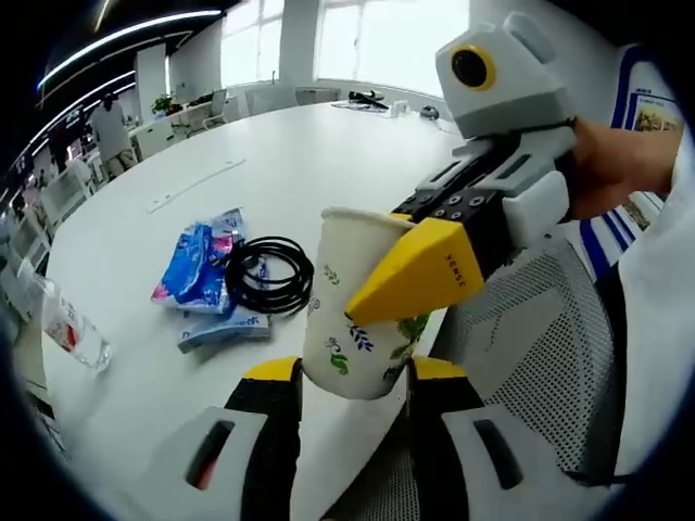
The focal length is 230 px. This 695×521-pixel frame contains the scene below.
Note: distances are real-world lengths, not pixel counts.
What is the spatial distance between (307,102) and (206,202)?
231.1 centimetres

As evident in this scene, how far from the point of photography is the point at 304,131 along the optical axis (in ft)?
2.375

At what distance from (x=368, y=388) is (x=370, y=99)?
1525 millimetres

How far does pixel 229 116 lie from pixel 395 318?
3919 mm

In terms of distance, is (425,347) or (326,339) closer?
(326,339)

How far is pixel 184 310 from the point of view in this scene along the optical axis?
0.667 feet

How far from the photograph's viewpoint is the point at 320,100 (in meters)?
2.128

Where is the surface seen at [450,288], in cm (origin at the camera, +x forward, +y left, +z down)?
(6.3, -2.8, 0.9)

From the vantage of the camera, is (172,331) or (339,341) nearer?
(339,341)

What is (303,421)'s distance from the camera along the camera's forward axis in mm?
164

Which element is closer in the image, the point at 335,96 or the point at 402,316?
the point at 402,316

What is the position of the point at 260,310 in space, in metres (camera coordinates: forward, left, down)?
(0.226, 0.101, 0.056)

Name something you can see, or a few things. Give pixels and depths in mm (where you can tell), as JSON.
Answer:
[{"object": "tabletop", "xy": [270, 151], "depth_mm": 571}, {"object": "paper cup", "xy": [350, 328], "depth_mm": 83}, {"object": "black cable coil", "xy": [268, 276]}]

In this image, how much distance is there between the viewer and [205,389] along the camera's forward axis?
16.6cm

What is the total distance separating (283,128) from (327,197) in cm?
57.2

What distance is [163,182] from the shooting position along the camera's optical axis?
44.3 cm

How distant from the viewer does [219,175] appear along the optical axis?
1.509 ft

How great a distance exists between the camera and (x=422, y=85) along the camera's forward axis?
1.788 m
